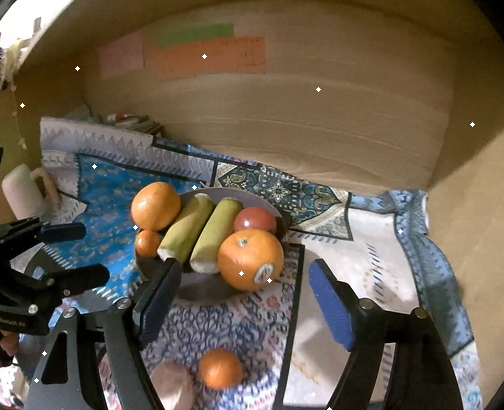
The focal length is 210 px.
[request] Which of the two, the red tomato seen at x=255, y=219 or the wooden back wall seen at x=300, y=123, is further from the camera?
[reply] The wooden back wall
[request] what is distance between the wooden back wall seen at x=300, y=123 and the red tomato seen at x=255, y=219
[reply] 17.7 centimetres
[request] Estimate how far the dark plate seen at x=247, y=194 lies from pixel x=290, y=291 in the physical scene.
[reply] 15.9 centimetres
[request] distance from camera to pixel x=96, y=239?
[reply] 25.2 centimetres
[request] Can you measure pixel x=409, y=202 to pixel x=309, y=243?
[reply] 19.9 centimetres
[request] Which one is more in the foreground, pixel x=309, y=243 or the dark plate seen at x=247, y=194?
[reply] Pixel x=309, y=243
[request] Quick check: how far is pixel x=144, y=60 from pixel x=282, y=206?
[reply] 38.6 centimetres
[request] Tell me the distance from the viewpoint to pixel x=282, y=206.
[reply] 34.4 centimetres
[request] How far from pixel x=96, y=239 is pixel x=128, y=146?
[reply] 15.9 centimetres
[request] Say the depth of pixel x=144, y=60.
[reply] 28.4 centimetres
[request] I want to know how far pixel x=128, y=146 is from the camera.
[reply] 28.5 centimetres
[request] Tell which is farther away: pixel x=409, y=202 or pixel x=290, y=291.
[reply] Pixel x=409, y=202
